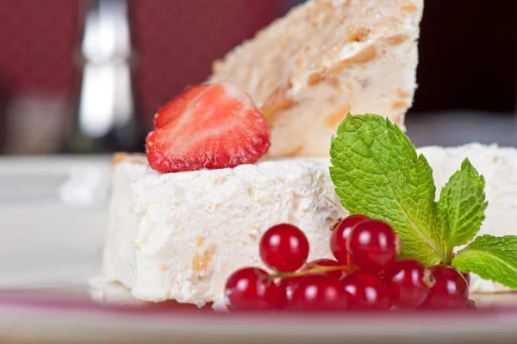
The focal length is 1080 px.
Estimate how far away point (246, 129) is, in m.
0.212
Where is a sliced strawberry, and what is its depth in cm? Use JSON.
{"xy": [208, 130], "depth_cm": 21.0}
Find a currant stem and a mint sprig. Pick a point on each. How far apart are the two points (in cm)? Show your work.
Currant stem: pixel (313, 272), depth ≈ 17.9 cm
Mint sprig: pixel (387, 183), depth ≈ 20.0 cm
Offset across the image ≈ 2.1 cm
Depth offset = 20.0 − 17.9 = 2.1 cm
Total distance = √(offset across the image² + depth offset²) = √(2.1² + 2.1²) = 3.0 cm
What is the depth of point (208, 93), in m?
0.216
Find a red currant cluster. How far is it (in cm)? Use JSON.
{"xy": [344, 275], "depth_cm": 18.0}
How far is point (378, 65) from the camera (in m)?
0.217
